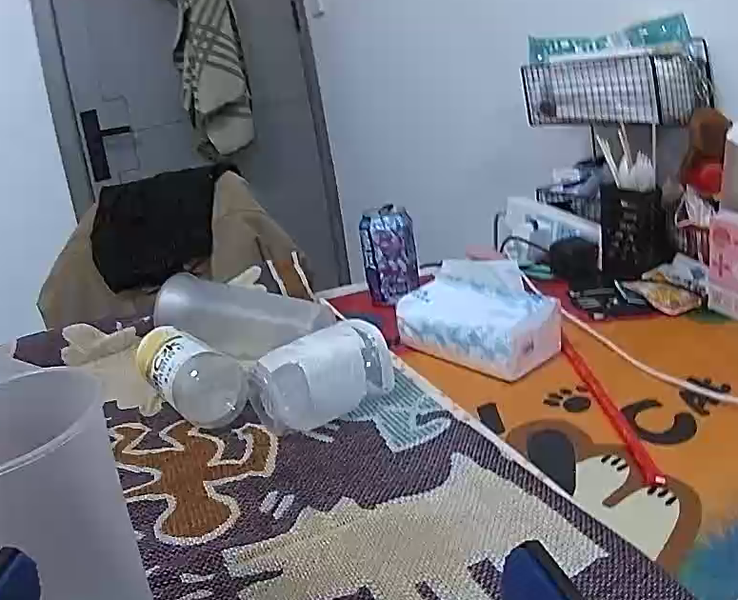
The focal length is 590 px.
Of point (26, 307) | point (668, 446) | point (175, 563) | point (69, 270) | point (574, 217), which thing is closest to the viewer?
point (175, 563)

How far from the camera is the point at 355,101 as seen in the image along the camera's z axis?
5.777 ft

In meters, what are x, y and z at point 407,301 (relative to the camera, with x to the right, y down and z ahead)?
(0.038, 0.001, 0.579)

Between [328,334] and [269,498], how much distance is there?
14.3cm

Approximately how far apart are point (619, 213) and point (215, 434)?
0.565 metres

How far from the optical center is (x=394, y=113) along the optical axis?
1578mm

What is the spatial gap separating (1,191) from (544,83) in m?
1.606

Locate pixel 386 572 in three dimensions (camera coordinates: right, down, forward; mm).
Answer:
(13, 148, 297)

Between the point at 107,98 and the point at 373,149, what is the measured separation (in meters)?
0.858

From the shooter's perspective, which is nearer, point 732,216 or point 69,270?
point 732,216

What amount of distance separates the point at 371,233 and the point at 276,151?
1.377 m

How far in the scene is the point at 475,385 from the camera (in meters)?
0.509

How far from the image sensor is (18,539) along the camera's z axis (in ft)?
0.556

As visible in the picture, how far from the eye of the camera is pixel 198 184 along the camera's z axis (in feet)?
3.724

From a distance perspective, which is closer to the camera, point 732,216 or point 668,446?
point 668,446

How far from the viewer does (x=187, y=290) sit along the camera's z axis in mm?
609

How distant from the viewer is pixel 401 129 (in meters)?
1.564

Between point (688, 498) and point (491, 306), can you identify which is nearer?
point (688, 498)

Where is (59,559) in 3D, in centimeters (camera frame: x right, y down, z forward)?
(-11.5, 9.6, 18.2)

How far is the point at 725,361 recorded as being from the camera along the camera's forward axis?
497mm

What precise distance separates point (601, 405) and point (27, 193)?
1778 mm

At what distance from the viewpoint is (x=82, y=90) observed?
5.334 ft

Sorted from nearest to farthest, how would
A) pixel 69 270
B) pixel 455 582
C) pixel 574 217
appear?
pixel 455 582, pixel 574 217, pixel 69 270
